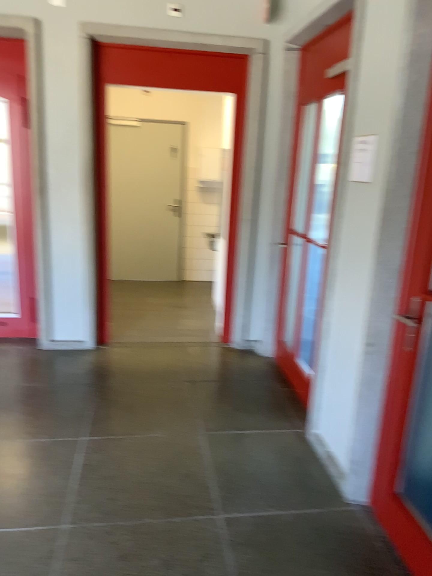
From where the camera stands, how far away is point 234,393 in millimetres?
3326

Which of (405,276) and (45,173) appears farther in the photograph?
(45,173)

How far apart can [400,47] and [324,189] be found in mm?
1175

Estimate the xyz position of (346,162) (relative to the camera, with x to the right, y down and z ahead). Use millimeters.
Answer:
(675, -615, 2455)

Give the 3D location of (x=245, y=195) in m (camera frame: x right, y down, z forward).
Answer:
(0.25, -0.71, 3.93)

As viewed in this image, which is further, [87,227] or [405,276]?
[87,227]

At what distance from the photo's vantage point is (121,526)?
2068 millimetres

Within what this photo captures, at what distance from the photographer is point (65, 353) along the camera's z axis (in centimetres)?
386

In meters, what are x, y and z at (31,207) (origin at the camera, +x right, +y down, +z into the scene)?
(-1.49, -0.61, 3.88)

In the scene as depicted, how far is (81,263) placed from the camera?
3.85m

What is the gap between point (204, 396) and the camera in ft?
10.7

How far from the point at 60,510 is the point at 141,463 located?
478 millimetres

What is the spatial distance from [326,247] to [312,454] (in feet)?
3.90

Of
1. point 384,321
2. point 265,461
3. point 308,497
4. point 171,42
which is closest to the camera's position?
point 384,321

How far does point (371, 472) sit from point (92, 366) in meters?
2.19

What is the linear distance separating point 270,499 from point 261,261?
208 cm

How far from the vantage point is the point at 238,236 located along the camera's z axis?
13.2 feet

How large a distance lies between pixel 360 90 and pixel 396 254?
897mm

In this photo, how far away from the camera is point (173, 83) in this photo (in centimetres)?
366

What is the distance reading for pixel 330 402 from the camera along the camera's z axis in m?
2.62

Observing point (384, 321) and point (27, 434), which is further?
point (27, 434)

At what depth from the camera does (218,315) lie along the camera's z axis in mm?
4609

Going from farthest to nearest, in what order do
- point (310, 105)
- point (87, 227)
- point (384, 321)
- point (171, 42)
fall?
1. point (87, 227)
2. point (171, 42)
3. point (310, 105)
4. point (384, 321)
